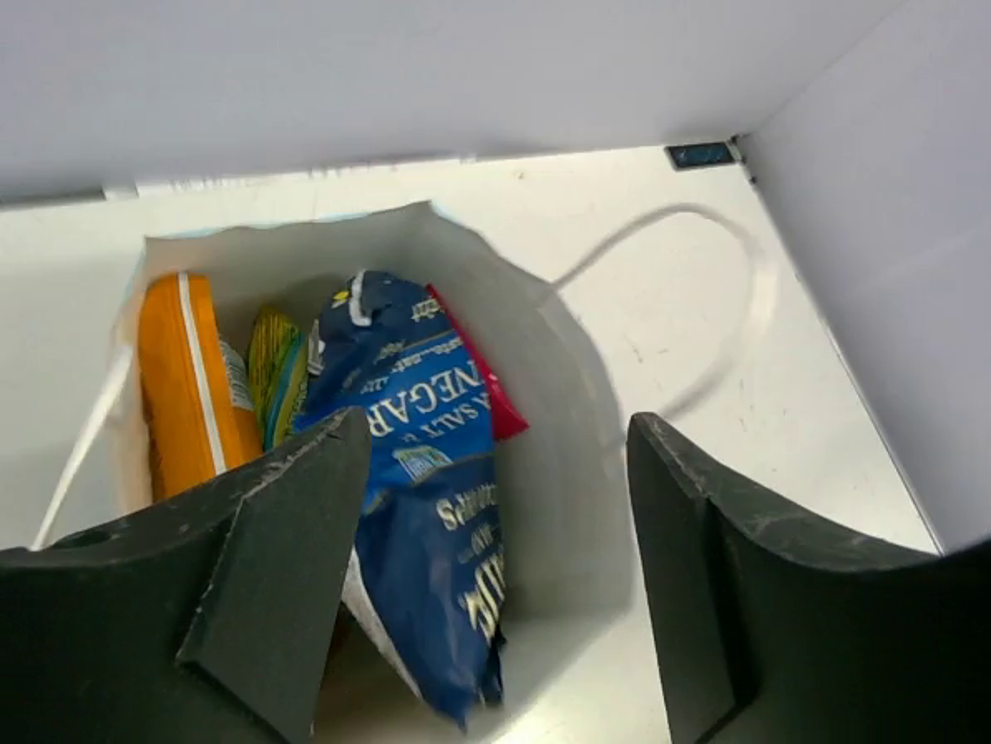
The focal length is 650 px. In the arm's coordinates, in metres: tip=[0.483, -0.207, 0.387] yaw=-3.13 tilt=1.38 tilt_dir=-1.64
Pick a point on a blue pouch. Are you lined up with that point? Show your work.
Blue pouch: pixel (425, 585)
Going straight down, the gripper lands at: (379, 523)
Error right in the image ≈ 0.018 m
Error up in the image ≈ -0.020 m
Image right, in the arm's axes = (cos(yaw), sin(yaw)) = (cos(-3.13), sin(-3.13)) = (-1.000, -0.012)
Image up, in the arm's axes = (-sin(yaw), cos(yaw)) = (0.012, -1.000)
Move = error right · image right + error up · image up = 0.018 · (-1.000, -0.012) + (-0.020) · (0.012, -1.000) = (-0.018, 0.020) m
Target = tip + move = (0.483, -0.207) + (-0.018, 0.020) = (0.465, -0.187) m
Length of the move = √((-0.018)² + 0.020²) = 0.027 m
Lined up (within 0.02 m)? 0.027 ≥ 0.02, so no
